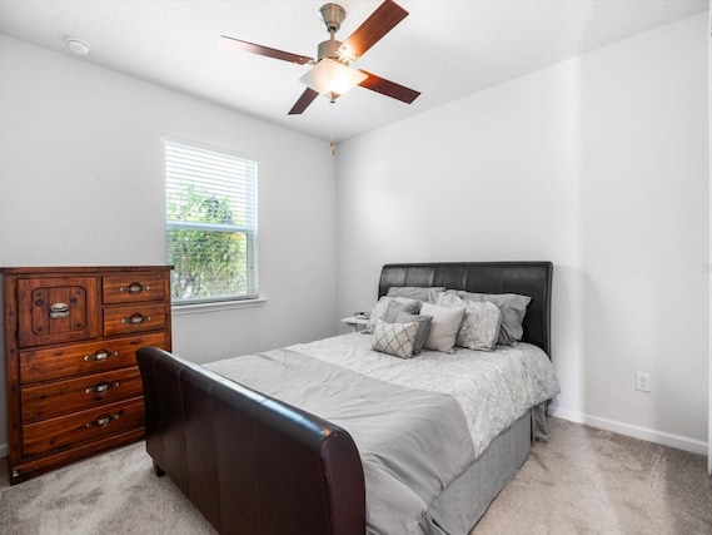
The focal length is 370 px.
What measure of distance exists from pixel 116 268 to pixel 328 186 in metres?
2.55

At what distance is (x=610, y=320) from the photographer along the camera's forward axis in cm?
263

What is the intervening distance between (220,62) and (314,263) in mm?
2194

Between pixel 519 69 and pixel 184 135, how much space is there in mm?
2756

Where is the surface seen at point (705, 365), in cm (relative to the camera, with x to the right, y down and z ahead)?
(212, 59, 231)

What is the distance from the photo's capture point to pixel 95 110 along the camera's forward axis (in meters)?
2.71

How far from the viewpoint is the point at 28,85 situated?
244 cm

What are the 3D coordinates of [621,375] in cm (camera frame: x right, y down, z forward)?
(182, 74, 260)

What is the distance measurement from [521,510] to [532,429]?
2.32 feet

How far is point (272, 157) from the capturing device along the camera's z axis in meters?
3.85

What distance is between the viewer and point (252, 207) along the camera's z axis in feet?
12.2

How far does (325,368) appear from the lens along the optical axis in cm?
215

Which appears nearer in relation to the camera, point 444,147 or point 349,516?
point 349,516

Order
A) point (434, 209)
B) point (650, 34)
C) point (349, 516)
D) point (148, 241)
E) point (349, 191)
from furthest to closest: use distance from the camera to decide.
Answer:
point (349, 191) > point (434, 209) > point (148, 241) > point (650, 34) > point (349, 516)

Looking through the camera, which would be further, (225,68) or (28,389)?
(225,68)

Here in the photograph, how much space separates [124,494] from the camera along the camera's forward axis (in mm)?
1959

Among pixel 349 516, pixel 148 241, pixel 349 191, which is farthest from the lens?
pixel 349 191

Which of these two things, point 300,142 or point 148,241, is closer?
point 148,241

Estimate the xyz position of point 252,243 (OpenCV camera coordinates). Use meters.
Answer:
(-1.04, -0.24, 3.73)

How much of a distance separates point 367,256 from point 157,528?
2.97m

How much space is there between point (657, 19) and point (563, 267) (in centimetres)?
163

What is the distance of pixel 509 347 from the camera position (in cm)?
260

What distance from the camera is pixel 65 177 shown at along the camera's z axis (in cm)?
259
